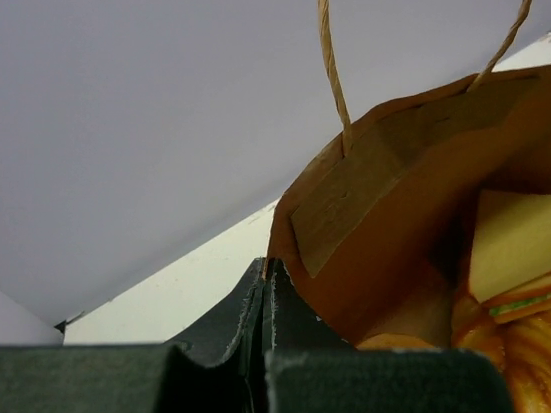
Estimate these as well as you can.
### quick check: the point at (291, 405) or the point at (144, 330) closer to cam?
The nearer one is the point at (291, 405).

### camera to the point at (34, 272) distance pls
66.8 centimetres from the camera.

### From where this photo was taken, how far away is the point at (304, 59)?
Roughly 63.2 centimetres from the viewpoint.

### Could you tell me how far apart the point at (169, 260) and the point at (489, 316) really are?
Roughly 56.8 centimetres in a straight line.

